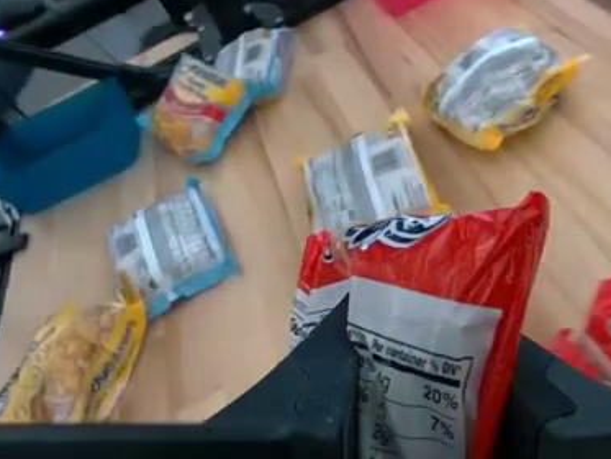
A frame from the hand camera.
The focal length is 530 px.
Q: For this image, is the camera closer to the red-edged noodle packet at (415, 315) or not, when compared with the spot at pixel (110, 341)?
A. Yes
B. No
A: A
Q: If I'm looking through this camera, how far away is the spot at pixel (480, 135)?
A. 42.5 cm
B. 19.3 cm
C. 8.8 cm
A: A
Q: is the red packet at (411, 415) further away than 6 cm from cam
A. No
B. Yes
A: B
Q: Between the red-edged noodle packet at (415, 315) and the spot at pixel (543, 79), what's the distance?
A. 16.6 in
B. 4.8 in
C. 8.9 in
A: A
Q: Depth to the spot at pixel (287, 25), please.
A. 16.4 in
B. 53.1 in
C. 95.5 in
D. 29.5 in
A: D
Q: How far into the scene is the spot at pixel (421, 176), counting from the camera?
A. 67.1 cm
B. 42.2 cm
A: B
